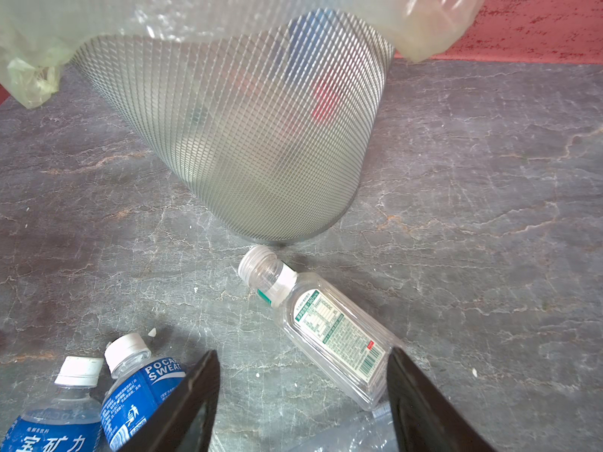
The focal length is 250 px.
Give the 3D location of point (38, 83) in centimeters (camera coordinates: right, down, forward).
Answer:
(-16.2, -8.2, 15.4)

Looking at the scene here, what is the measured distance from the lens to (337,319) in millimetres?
212

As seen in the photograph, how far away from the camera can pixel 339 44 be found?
122 millimetres

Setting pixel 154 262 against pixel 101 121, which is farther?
pixel 101 121

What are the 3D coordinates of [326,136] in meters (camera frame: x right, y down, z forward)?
(0.017, -0.057, 0.172)

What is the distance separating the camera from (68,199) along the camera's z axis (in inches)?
14.62

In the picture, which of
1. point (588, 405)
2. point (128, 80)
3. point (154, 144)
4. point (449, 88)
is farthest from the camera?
point (449, 88)

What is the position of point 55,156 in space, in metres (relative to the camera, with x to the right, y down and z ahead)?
(-0.405, -0.108, 0.413)

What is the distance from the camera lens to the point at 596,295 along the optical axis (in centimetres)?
25.4

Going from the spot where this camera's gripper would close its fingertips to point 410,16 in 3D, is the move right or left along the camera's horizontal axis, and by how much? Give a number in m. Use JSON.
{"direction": "right", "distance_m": 0.045}

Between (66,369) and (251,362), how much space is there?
0.164 meters

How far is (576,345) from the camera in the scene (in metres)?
0.238

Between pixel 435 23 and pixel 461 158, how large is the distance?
27.5 centimetres

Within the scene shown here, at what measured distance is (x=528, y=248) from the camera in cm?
27.8

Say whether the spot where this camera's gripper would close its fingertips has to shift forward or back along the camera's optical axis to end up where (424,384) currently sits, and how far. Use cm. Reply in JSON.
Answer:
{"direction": "back", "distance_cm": 2.1}

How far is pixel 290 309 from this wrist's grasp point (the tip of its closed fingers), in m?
0.128

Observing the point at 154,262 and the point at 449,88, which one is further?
the point at 449,88

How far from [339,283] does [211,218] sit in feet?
0.597

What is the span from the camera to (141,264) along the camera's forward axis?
12.43 inches

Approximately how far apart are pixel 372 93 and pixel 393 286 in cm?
18.6

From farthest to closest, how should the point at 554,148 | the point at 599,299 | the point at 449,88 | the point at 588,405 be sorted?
the point at 449,88 > the point at 554,148 > the point at 599,299 > the point at 588,405

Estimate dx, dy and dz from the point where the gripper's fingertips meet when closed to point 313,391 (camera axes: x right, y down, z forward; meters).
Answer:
(0.013, 0.098, 0.148)

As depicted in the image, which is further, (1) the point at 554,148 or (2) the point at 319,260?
(1) the point at 554,148

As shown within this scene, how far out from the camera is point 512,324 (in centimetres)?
25.0

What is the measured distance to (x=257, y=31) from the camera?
8.5 cm

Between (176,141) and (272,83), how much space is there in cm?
7.2

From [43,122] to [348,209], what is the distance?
56.7 centimetres
